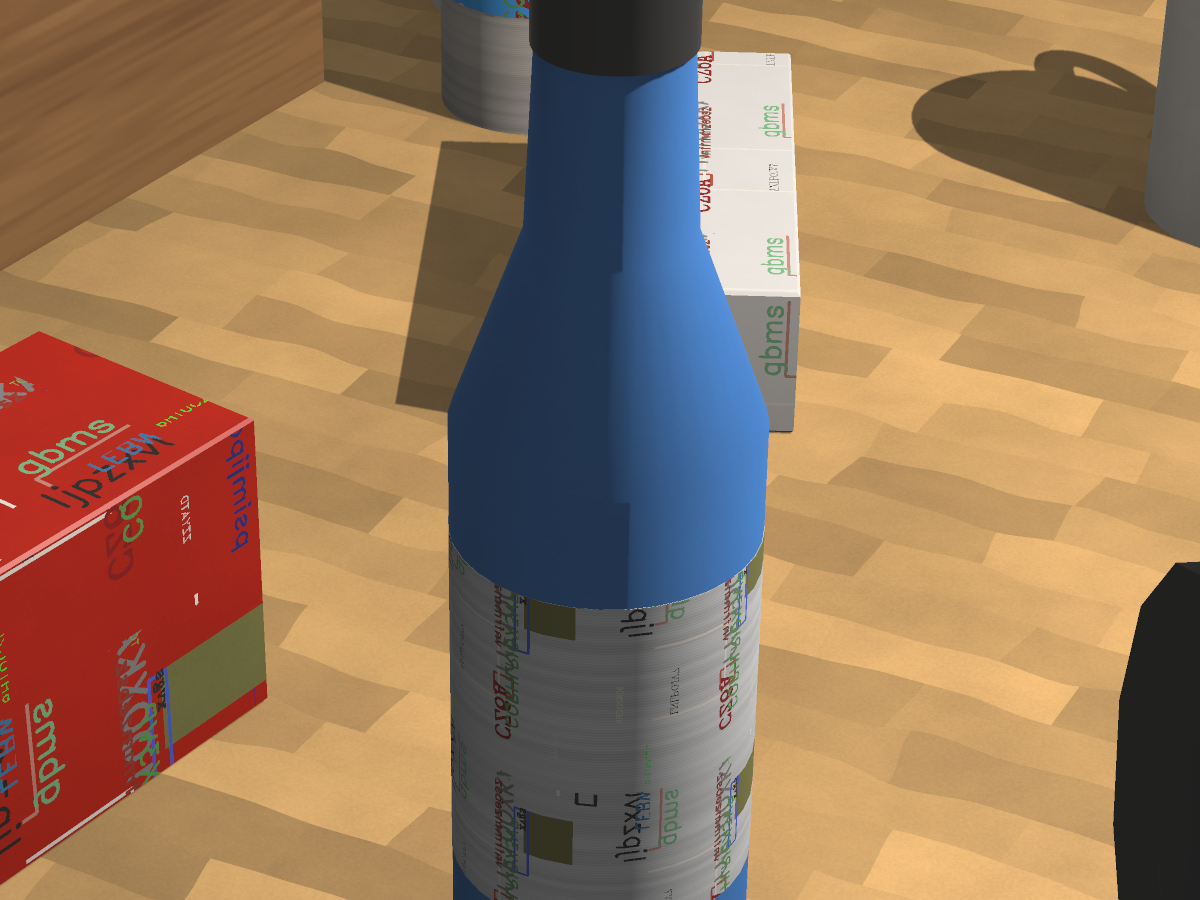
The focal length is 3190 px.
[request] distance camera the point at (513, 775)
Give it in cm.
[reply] 60.6 cm
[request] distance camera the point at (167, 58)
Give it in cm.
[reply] 97.2 cm
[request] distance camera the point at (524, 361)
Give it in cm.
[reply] 56.9 cm
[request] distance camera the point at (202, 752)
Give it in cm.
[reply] 73.3 cm
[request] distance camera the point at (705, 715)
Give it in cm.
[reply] 60.1 cm
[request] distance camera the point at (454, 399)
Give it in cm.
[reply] 59.1 cm
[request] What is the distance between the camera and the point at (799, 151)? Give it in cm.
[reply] 100.8 cm
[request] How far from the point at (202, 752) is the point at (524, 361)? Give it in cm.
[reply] 20.1 cm
